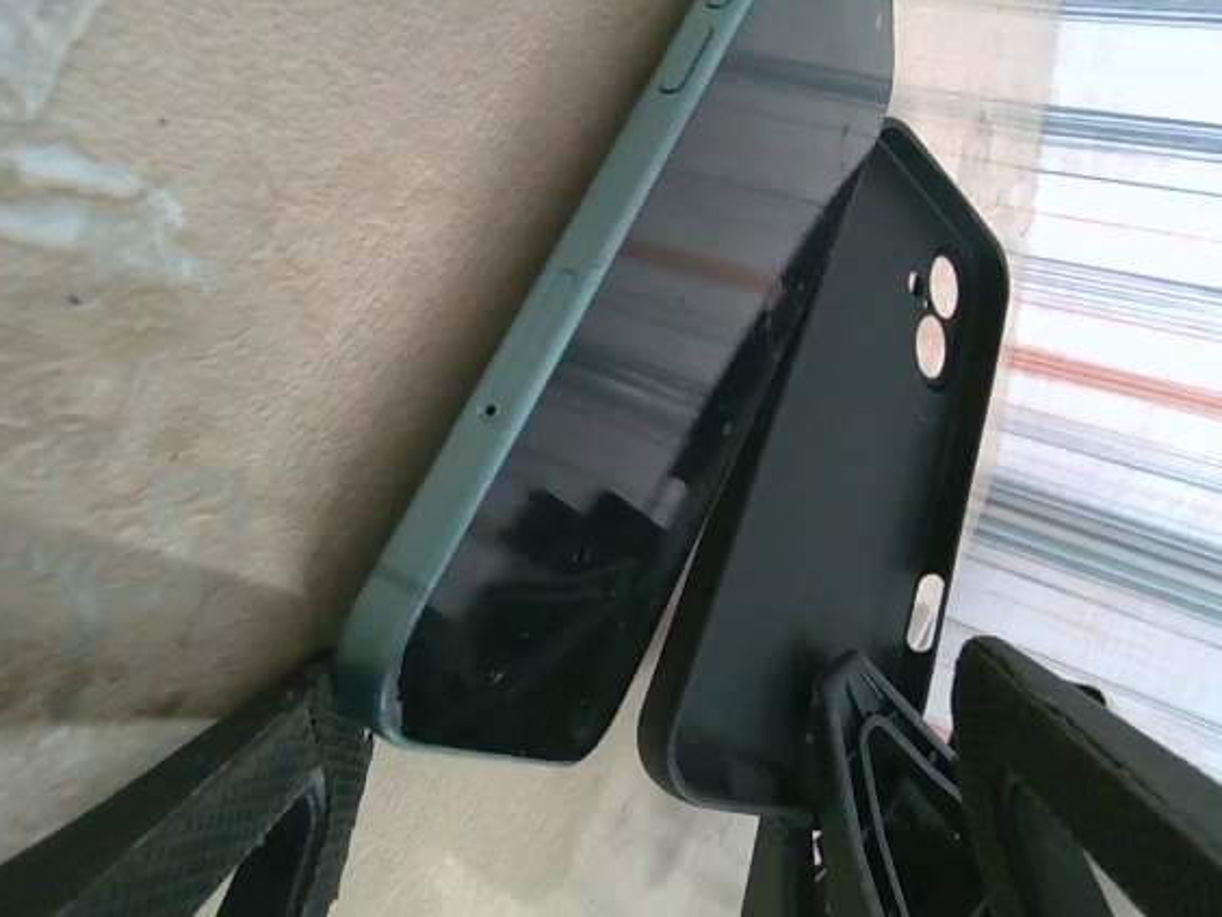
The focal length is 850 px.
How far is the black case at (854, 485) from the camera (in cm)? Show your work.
True span ~ 15.1 cm
Edges: (748, 811), (953, 185)
Span in the image = sqrt((953 - 748)**2 + (811 - 185)**2) = 659 px
Depth = focal length * true span / span in the image = 850 * 15.1 / 659 = 19.5 cm
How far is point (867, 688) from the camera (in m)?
0.189
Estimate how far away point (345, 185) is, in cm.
7.7
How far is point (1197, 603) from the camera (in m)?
0.841
